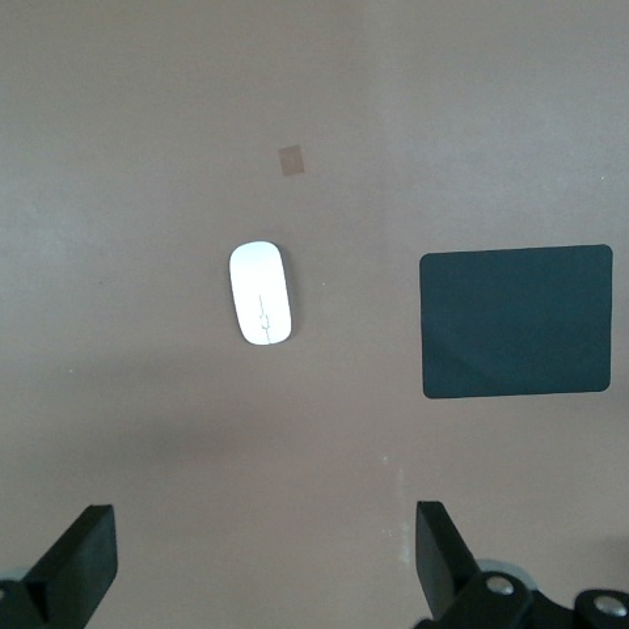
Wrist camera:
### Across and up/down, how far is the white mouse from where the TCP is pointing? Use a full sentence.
The lateral and vertical move bringing the gripper in line with the white mouse is 1.5 inches to the left and 3.2 inches up.

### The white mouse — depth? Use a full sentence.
From the viewpoint of this photo, the white mouse is 21.8 inches away.

